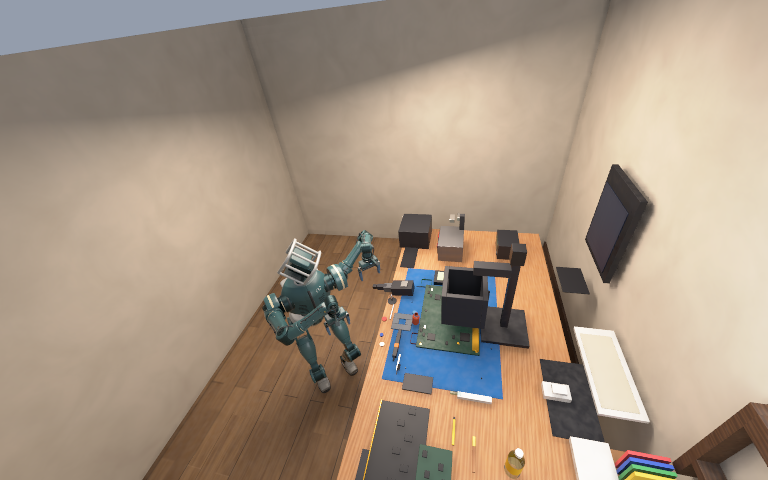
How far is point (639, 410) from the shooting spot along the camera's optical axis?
5.123 ft

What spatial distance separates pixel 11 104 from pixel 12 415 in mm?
1522

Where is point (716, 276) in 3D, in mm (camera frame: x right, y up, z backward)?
(1275, -140, -1200)

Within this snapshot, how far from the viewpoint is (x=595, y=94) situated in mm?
2458

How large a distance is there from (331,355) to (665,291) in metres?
2.420

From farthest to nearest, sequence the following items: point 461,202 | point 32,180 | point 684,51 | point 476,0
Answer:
1. point 461,202
2. point 476,0
3. point 32,180
4. point 684,51

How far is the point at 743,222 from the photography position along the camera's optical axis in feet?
3.602

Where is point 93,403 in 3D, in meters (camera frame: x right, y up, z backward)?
(-1.767, -0.995, -1.905)

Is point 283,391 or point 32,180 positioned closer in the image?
point 32,180

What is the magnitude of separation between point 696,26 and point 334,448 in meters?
3.131

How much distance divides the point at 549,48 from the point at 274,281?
3528mm

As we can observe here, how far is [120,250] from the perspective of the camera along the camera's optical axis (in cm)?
200.7

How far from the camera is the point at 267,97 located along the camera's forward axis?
332.6cm

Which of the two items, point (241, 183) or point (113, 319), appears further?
point (241, 183)

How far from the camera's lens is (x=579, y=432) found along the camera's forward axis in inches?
60.31

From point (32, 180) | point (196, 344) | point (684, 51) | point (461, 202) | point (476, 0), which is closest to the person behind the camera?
point (684, 51)

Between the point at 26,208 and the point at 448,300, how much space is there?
2.234m

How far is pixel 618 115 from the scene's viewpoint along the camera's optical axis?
2061 mm

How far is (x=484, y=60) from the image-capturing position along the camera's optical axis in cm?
268.5

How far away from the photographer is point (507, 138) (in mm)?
3039

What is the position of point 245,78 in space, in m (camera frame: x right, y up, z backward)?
(-1.341, 1.564, -3.031)

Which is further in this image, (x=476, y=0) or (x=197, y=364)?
(x=197, y=364)

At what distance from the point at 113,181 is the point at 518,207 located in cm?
351.4
